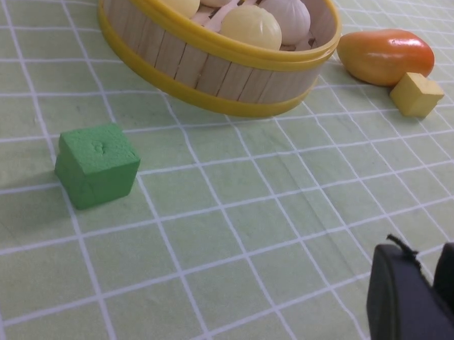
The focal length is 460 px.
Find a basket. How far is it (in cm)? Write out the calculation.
Pixel: (239, 80)
Opposite edges: (111, 46), (336, 46)
Size in the image = 336 − 111 = 225 px
Physical size ≈ 20.0 cm
Distance = focal length × physical size / size in the image = 460 × 20.0 / 225 = 40.9 cm
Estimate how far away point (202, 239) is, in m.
0.31
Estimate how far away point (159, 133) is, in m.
0.36
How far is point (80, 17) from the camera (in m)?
0.43
